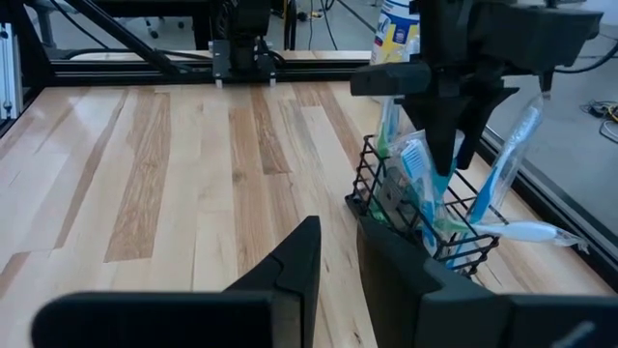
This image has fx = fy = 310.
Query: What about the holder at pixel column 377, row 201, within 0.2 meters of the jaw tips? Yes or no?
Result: no
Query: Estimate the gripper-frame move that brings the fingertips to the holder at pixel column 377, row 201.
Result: right 0.063 meters, down 0.091 meters, forward 0.214 meters
